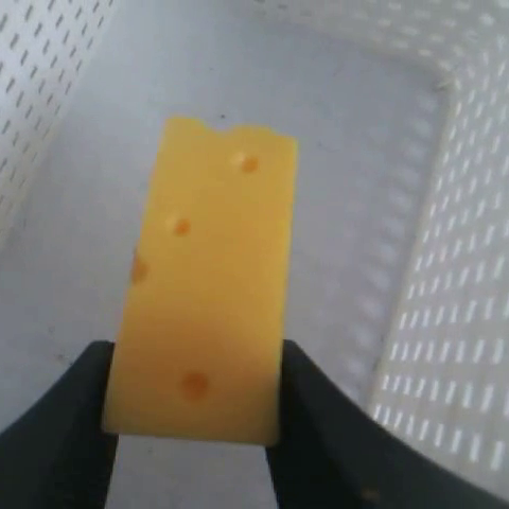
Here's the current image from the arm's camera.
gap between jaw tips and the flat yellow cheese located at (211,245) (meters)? 0.034
